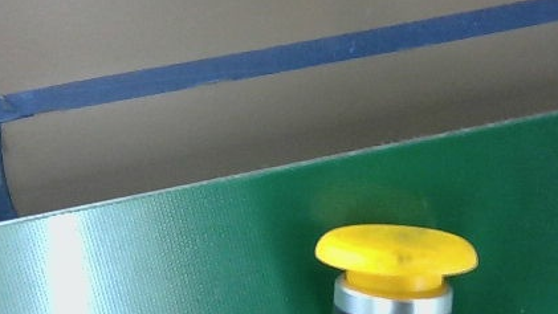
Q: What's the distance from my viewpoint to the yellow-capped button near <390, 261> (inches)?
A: It's 6.0 inches away.
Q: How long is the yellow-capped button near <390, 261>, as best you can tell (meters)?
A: Roughly 0.042 meters.
